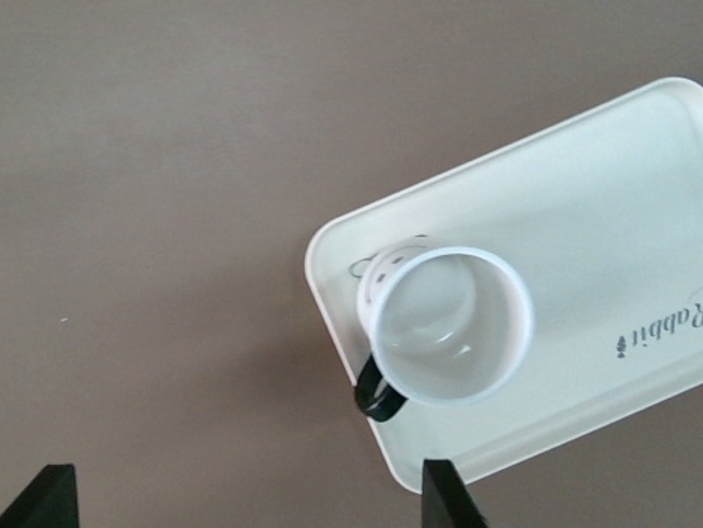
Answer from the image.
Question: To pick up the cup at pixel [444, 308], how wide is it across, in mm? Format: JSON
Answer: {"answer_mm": 97}

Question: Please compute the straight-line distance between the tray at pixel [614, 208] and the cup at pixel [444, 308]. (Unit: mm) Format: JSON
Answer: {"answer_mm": 142}

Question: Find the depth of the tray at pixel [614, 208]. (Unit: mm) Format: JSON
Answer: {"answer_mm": 416}

